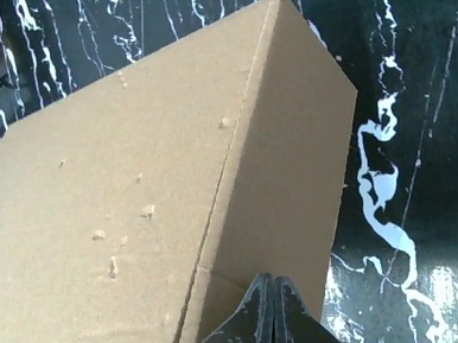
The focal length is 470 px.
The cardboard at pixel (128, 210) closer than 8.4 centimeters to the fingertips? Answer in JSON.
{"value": true}
